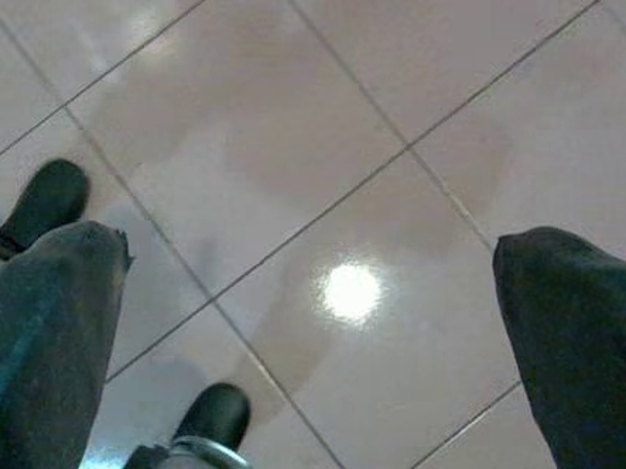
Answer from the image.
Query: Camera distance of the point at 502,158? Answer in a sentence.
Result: The point at 502,158 sits 71.1 centimeters from the camera.
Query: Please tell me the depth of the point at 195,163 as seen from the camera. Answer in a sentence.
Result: From the look of it, the point at 195,163 is 66.9 centimeters from the camera.
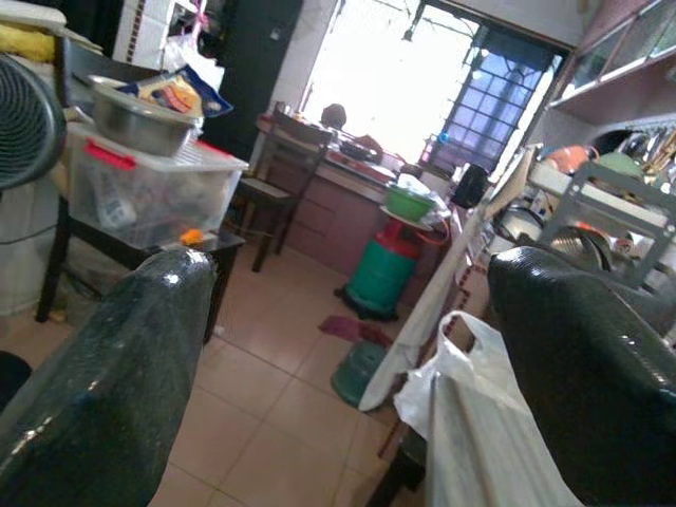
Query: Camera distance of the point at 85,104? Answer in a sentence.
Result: The point at 85,104 sits 112.6 centimeters from the camera.
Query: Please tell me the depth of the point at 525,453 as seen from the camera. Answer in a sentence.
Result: From the look of it, the point at 525,453 is 39.6 centimeters from the camera.
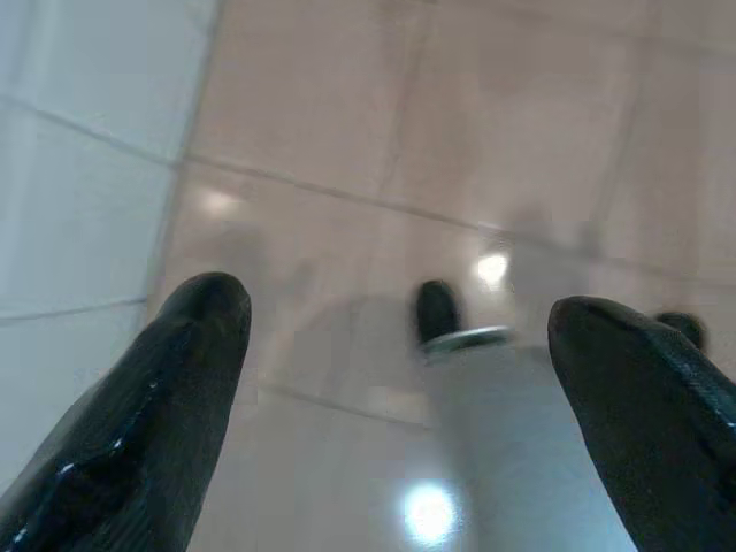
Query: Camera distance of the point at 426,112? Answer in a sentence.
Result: The point at 426,112 sits 62.5 centimeters from the camera.
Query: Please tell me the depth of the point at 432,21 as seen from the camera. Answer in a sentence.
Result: From the look of it, the point at 432,21 is 61.8 centimeters from the camera.
